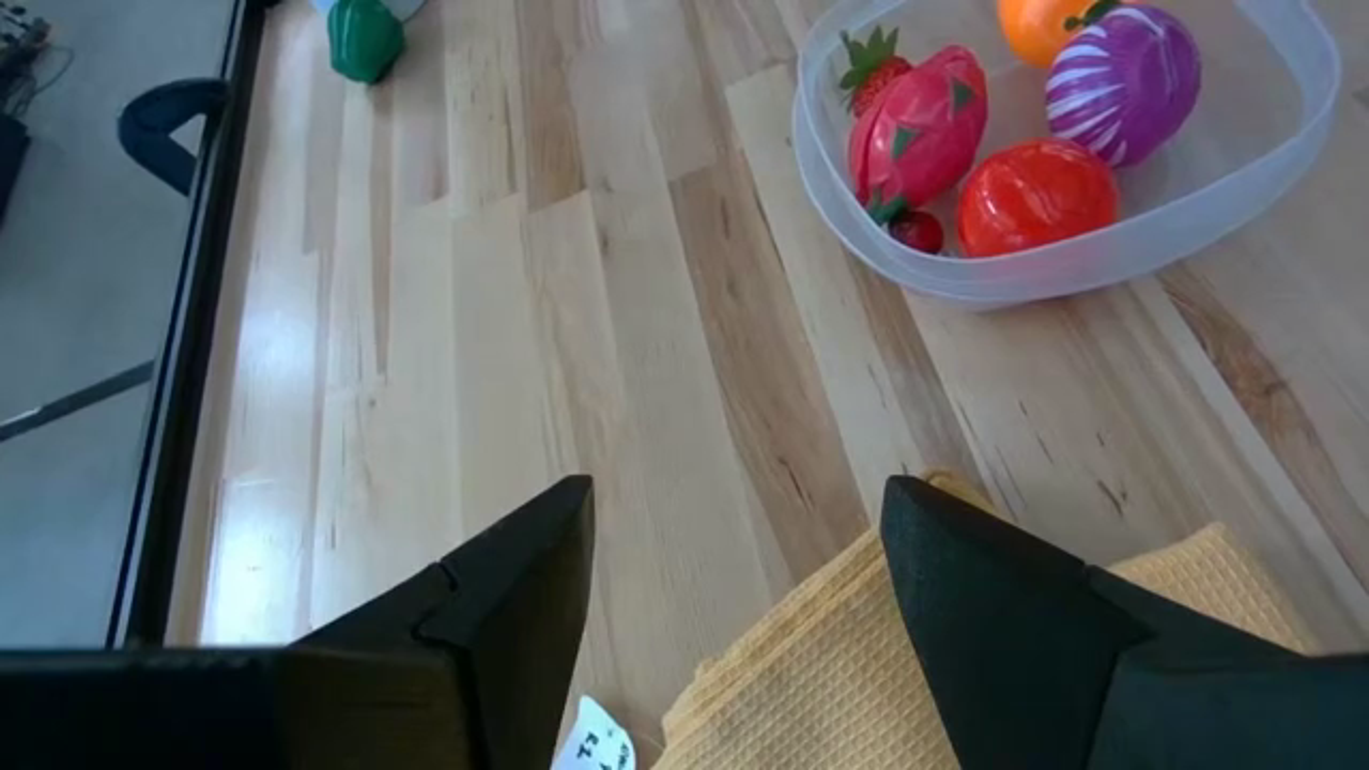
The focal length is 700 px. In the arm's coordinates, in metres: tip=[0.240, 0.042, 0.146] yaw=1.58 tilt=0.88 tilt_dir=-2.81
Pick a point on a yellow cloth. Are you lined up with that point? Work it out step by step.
Yellow cloth: at (809, 698)
Going straight down, the gripper lands at: (866, 624)
Offset right in the image: about -0.020 m
Offset up in the image: about -0.020 m
Image right, in the arm's axes = (cos(yaw), sin(yaw)) = (cos(1.58), sin(1.58)) = (-0.009, 1.000)
Image up, in the arm's axes = (-sin(yaw), cos(yaw)) = (-1.000, -0.009)
Move = offset right * image right + offset up * image up = -0.020 * (-0.009, 1.000) + (-0.020) * (-1.000, -0.009) = (0.020, -0.020) m
Target = tip + move = (0.240, 0.042) + (0.020, -0.020) = (0.260, 0.022) m
Length of the move = sqrt(0.020^2 + (-0.020)^2) = 0.028 m
Lined up (within 0.02 m)? 0.028 >= 0.02, so no
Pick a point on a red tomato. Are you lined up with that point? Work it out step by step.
Red tomato: at (1038, 195)
Going straight down, the gripper lands at: (866, 624)
Offset right in the image: about 0.079 m
Offset up in the image: about 0.145 m
Image right, in the arm's axes = (cos(yaw), sin(yaw)) = (cos(1.58), sin(1.58)) = (-0.009, 1.000)
Image up, in the arm's axes = (-sin(yaw), cos(yaw)) = (-1.000, -0.009)
Move = offset right * image right + offset up * image up = 0.079 * (-0.009, 1.000) + 0.145 * (-1.000, -0.009) = (-0.146, 0.078) m
Target = tip + move = (0.240, 0.042) + (-0.146, 0.078) = (0.094, 0.120) m
Length of the move = sqrt((-0.146)^2 + 0.078^2) = 0.166 m
Lined up (within 0.02 m)? 0.166 >= 0.02, so no
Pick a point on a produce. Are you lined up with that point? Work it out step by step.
Produce: at (1124, 84)
Going straight down, the gripper lands at: (866, 624)
Offset right in the image: about 0.114 m
Offset up in the image: about 0.177 m
Image right, in the arm's axes = (cos(yaw), sin(yaw)) = (cos(1.58), sin(1.58)) = (-0.009, 1.000)
Image up, in the arm's axes = (-sin(yaw), cos(yaw)) = (-1.000, -0.009)
Move = offset right * image right + offset up * image up = 0.114 * (-0.009, 1.000) + 0.177 * (-1.000, -0.009) = (-0.178, 0.112) m
Target = tip + move = (0.240, 0.042) + (-0.178, 0.112) = (0.062, 0.154) m
Length of the move = sqrt((-0.178)^2 + 0.112^2) = 0.210 m
Lined up (within 0.02 m)? 0.210 >= 0.02, so no
